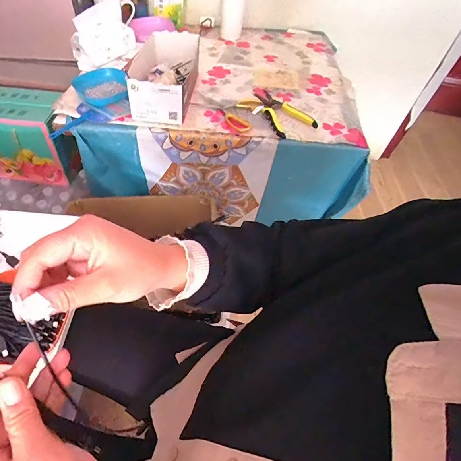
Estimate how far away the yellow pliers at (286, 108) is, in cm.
72.3
